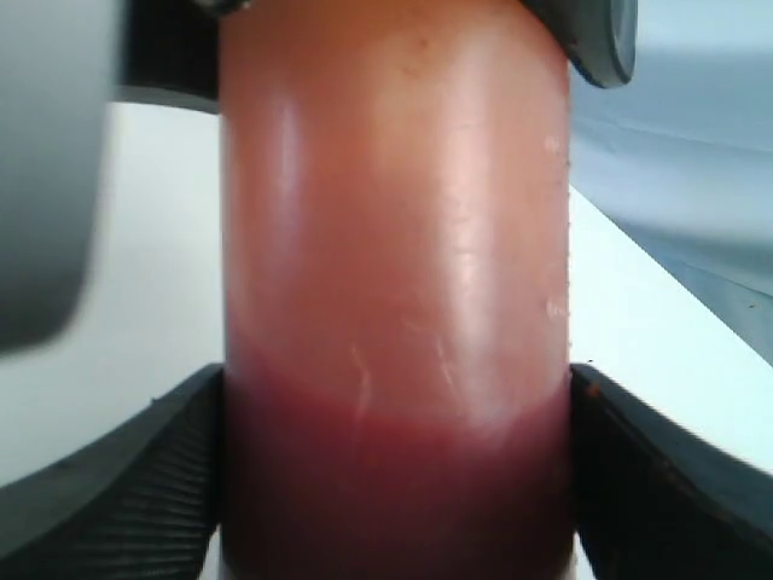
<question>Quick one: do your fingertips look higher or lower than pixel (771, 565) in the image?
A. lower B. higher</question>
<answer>B</answer>
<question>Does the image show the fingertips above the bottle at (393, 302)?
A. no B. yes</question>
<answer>A</answer>
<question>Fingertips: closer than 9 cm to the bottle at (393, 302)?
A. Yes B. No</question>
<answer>A</answer>
